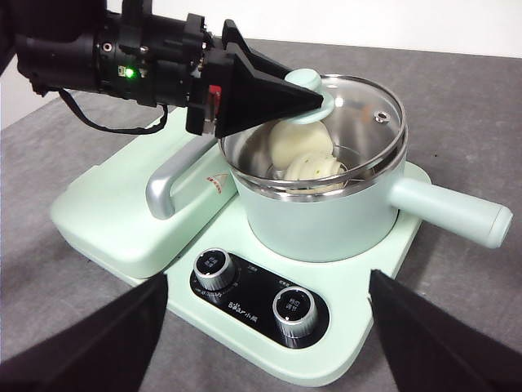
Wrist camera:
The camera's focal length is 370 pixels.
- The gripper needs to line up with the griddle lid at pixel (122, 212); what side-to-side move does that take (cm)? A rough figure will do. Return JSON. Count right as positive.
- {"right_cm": -15}
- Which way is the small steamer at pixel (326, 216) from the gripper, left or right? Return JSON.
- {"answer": "right"}
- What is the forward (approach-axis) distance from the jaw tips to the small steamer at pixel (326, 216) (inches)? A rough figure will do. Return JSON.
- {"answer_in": 6}
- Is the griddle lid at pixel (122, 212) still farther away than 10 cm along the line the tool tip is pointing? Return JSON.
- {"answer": true}
